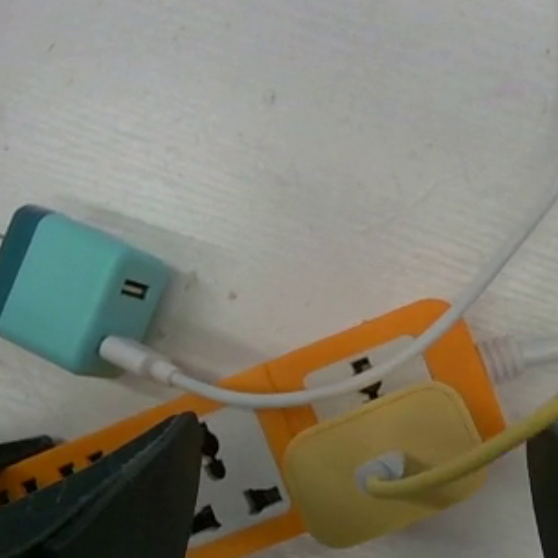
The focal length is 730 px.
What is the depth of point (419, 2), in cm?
23.0
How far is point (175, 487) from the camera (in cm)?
13.0
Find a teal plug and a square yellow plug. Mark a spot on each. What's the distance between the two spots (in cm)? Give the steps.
Teal plug: pixel (66, 287), depth ≈ 20.7 cm
Square yellow plug: pixel (417, 426), depth ≈ 16.6 cm
Offset in the image plane ≈ 10.4 cm
Depth offset = 20.7 - 16.6 = 4.1 cm
Total distance = sqrt(offset in the image plane^2 + depth offset^2) = sqrt(10.4^2 + 4.1^2) = 11.2 cm
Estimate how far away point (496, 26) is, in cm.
22.8
